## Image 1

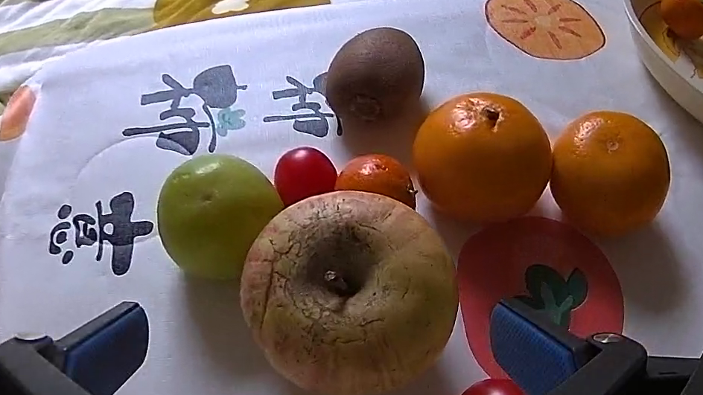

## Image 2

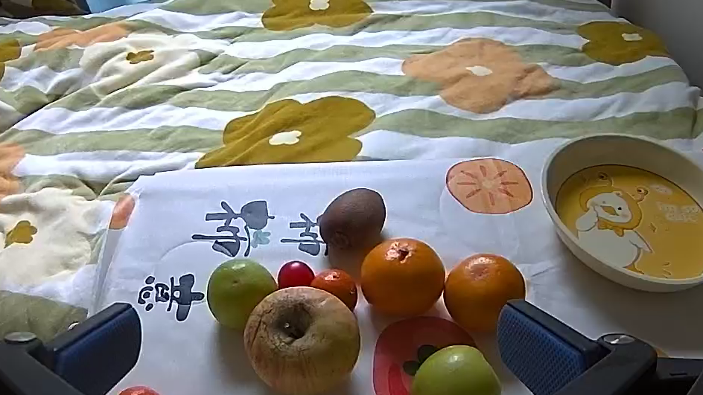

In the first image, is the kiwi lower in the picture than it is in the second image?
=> no
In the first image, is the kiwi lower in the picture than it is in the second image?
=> no
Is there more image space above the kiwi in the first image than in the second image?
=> no
